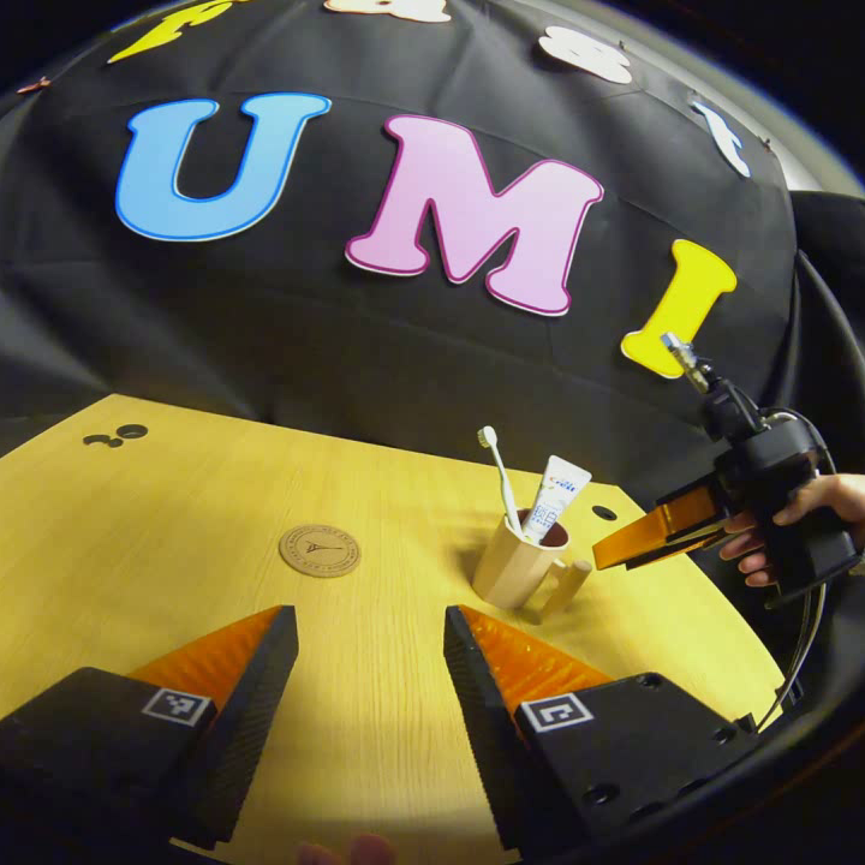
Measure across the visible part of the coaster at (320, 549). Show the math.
Actual span: about 9.0 cm
Opposite edges: (278, 546), (360, 556)
Span in the image = sqrt((360 - 278)^2 + (556 - 546)^2) = 83 px
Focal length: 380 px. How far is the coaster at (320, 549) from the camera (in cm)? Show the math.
Distance = focal length * actual span / span in the image = 380 * 9.0 / 83 = 41.2 cm
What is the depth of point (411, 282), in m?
0.514
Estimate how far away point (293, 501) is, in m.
0.477
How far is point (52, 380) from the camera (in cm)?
52.6
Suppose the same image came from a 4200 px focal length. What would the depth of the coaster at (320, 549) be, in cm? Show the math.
Distance = focal length * actual span / span in the image = 4200 * 9.0 / 83 = 455.4 cm
